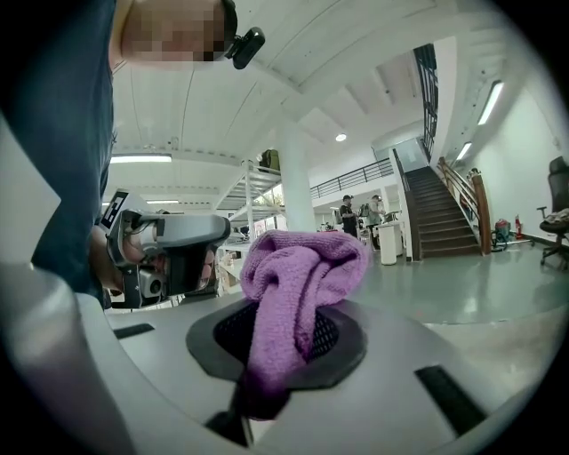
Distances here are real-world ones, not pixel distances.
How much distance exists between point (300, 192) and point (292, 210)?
0.714 feet

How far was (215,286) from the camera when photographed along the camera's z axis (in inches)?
54.43

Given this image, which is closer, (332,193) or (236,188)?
(236,188)

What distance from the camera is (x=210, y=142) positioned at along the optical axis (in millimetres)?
2043

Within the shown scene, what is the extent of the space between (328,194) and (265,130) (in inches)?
251.39

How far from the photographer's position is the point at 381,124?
14.899 ft

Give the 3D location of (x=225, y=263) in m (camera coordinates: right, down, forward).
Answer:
(-1.147, 0.741, 2.451)

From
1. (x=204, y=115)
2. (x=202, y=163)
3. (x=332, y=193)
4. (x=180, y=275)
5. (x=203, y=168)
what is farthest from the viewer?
(x=332, y=193)

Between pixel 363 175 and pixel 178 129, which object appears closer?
pixel 178 129

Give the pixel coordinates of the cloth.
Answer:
(298, 267)

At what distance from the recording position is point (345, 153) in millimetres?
6536

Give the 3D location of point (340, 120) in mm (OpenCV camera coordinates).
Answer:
(2601, -4907, 5061)

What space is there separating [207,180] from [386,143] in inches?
311.58

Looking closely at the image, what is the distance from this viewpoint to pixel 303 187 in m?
1.48

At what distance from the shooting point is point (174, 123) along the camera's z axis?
4.452 feet

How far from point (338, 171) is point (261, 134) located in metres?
6.25

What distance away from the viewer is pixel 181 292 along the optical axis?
144 mm

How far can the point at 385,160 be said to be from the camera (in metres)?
5.12
